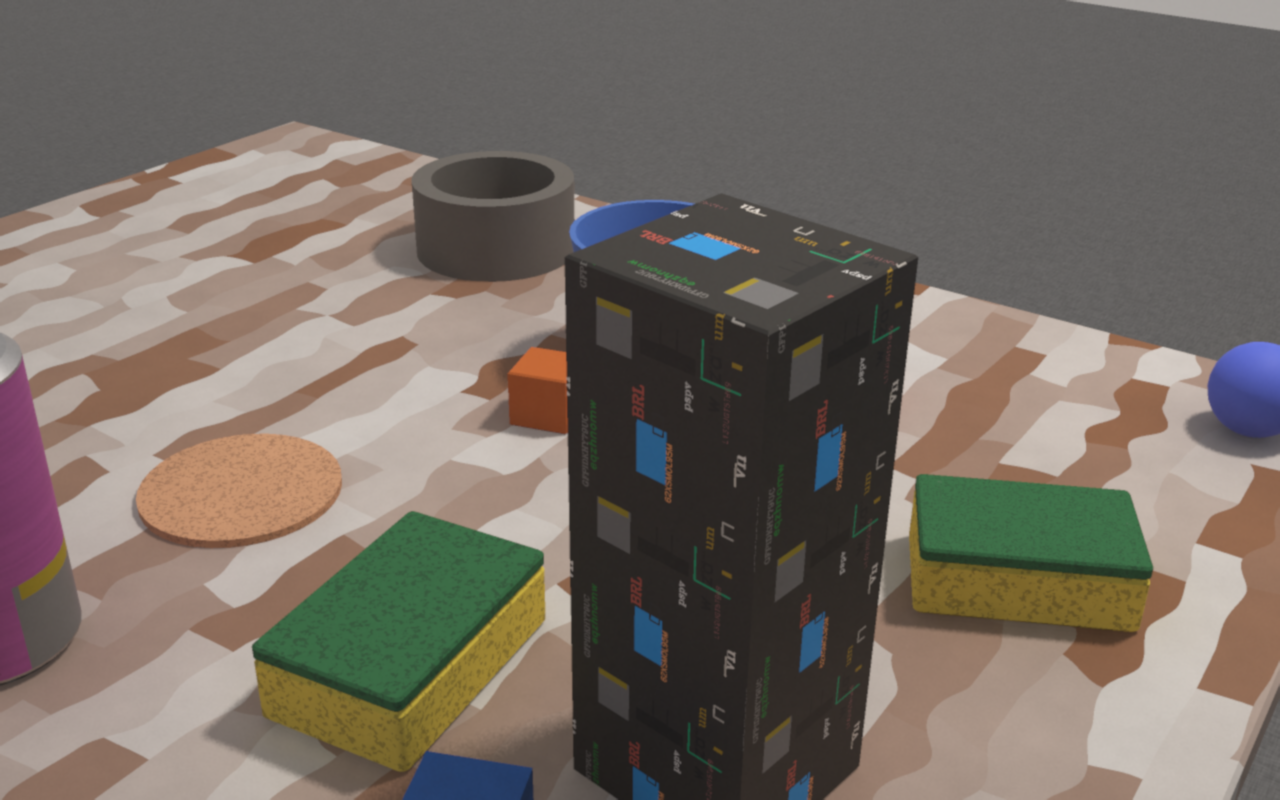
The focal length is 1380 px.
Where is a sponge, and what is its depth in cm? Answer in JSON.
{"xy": [401, 638], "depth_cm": 48.1}
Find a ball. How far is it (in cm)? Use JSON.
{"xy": [1247, 389], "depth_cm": 65.1}
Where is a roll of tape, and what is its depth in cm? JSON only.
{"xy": [493, 224], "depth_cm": 81.1}
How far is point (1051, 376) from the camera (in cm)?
73.0
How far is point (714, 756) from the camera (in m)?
0.415
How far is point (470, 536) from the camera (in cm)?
53.6
